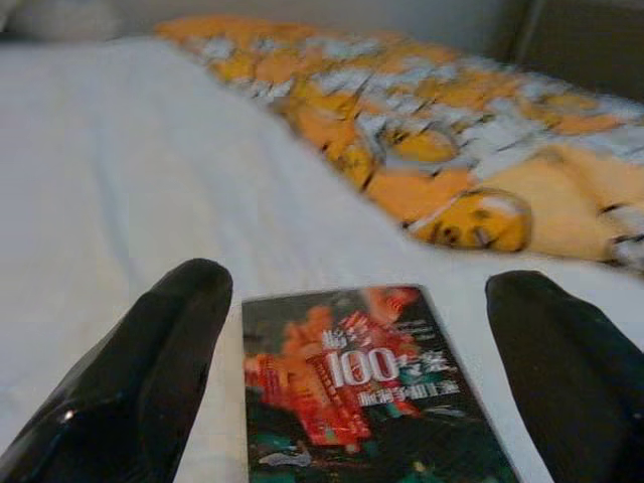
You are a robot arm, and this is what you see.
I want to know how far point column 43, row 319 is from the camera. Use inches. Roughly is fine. 11in
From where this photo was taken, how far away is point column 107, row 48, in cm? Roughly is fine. 85cm
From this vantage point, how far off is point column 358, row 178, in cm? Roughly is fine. 48cm
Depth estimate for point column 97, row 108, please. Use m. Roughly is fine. 0.59m
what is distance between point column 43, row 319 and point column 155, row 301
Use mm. 262mm
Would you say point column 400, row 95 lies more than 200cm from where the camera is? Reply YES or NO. NO
